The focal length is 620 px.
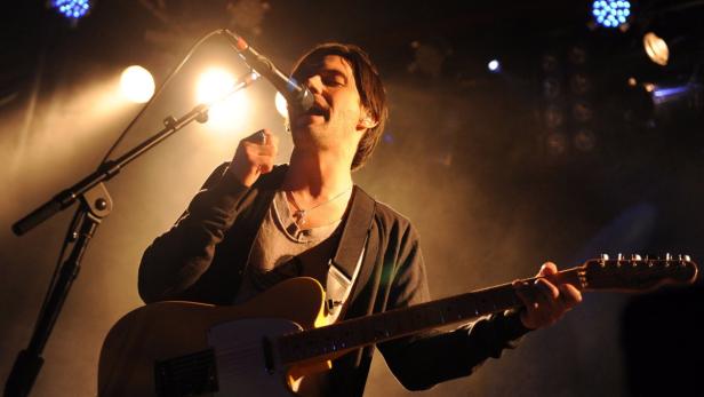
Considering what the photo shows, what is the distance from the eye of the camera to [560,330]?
4168 millimetres

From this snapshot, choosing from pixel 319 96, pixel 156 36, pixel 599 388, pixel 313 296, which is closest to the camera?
pixel 313 296

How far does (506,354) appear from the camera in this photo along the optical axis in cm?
413

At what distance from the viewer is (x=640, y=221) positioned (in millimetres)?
4418

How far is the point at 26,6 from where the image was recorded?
460 centimetres

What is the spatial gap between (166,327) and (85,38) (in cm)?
325

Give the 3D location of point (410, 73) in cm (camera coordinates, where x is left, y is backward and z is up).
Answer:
(-49, -512, 104)

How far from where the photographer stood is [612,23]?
445 centimetres

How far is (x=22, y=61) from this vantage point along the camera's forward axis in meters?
4.58

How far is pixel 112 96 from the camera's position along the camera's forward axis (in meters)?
4.79

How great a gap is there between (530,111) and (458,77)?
0.64m

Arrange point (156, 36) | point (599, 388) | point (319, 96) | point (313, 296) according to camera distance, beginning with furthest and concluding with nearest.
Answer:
point (156, 36)
point (599, 388)
point (319, 96)
point (313, 296)

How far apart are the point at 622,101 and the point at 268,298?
3470 mm

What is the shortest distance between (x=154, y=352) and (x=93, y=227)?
576 millimetres

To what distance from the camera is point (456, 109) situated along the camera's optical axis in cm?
511

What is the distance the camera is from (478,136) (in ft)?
16.5

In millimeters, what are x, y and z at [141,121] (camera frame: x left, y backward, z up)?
(1684, -4926, 612)

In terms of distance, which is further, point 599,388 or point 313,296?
point 599,388

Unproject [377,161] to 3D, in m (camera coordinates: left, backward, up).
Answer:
(-0.21, -5.05, 0.30)

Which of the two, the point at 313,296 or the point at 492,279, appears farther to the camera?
the point at 492,279

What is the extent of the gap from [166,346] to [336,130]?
4.30ft

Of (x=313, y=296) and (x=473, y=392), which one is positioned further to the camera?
(x=473, y=392)

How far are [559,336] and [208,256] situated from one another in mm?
2656
